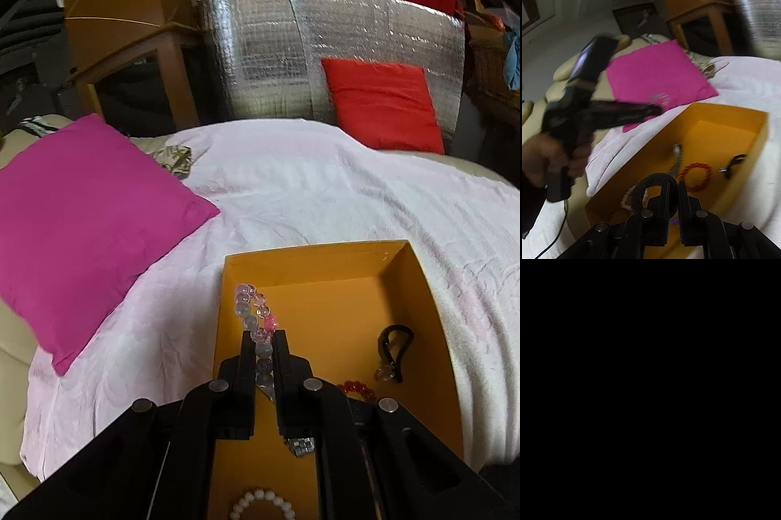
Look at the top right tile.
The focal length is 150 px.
### How far is point column 592, row 89 from where the picture was taken? [inches] Number only.
5.1

### How far is point column 683, row 133 from where the picture was taken? [inches] Number only.
14.4

### How far is point column 648, row 146 from where the picture was taken? [inches] Number only.
12.5

